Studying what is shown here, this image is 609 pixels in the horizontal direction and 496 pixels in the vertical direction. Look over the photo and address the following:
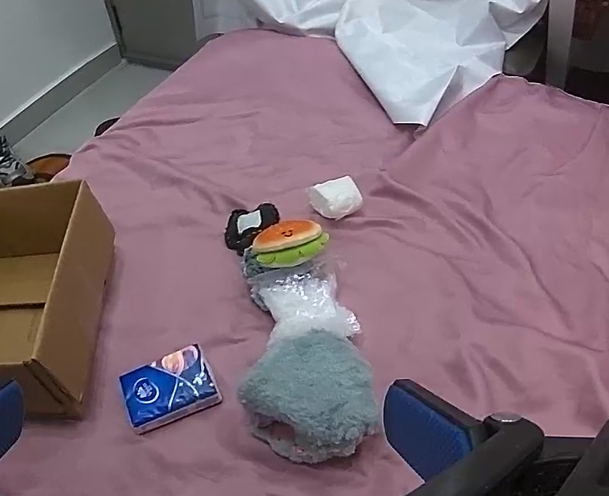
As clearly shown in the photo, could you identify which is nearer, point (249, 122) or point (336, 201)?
point (336, 201)

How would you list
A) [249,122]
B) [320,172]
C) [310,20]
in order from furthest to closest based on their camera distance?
[310,20] → [249,122] → [320,172]

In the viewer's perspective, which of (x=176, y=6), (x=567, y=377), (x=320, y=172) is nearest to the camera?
(x=567, y=377)

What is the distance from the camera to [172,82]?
2.424ft

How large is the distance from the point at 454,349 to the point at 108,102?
1.482 meters

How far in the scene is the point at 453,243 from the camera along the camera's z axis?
49.9 centimetres

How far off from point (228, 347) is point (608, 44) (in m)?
0.984

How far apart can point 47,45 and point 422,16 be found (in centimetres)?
122.2

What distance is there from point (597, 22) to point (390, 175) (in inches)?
21.00

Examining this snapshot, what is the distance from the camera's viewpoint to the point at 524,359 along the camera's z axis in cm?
38.8

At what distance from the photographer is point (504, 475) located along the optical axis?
0.251ft

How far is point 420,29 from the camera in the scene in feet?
2.513

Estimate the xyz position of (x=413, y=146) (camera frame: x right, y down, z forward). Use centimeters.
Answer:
(11.7, -10.6, 58.2)

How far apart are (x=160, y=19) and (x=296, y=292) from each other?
1.427 metres

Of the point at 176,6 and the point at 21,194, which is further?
the point at 176,6

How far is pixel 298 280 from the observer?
0.451 m

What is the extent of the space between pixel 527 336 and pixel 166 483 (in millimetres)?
286

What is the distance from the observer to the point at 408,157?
22.43 inches

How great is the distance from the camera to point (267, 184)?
57.4 cm

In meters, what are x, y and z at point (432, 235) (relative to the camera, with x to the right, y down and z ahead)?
(0.117, -0.012, 0.507)

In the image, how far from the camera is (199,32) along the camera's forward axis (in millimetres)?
994

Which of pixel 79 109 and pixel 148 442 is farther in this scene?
pixel 79 109

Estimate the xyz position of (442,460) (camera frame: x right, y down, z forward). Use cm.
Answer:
(2.9, 4.2, 10.5)
